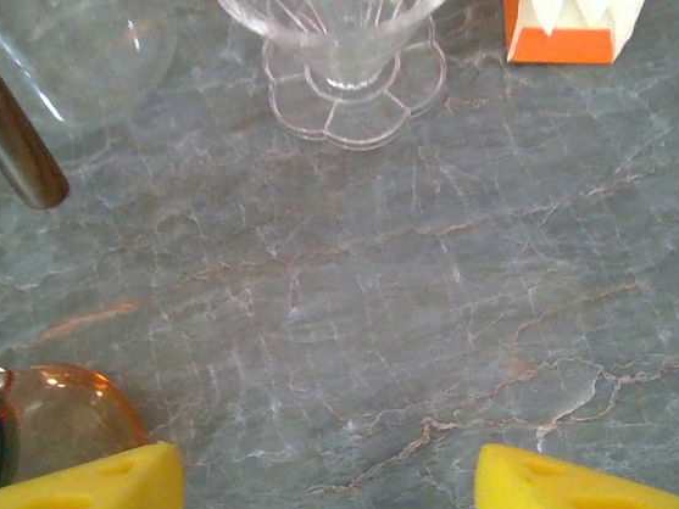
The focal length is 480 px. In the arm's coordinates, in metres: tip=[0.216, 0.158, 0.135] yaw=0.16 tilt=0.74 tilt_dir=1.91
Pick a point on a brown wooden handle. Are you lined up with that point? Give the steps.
Brown wooden handle: at (6, 140)
Where the gripper would land if it went straight down: (372, 440)
Gap right in the image: about -0.145 m
Gap up in the image: about 0.121 m
Image right, in the arm's axes = (cos(yaw), sin(yaw)) = (cos(0.16), sin(0.16)) = (0.987, 0.159)
Image up, in the arm's axes = (-sin(yaw), cos(yaw)) = (-0.159, 0.987)
Move = gap right * image right + gap up * image up = -0.145 * (0.987, 0.159) + 0.121 * (-0.159, 0.987) = (-0.162, 0.096) m
Target = tip + move = (0.216, 0.158) + (-0.162, 0.096) = (0.054, 0.254) m
Length of the move = sqrt((-0.162)^2 + 0.096^2) = 0.188 m
Lined up (within 0.02 m)? 0.188 >= 0.02, so no
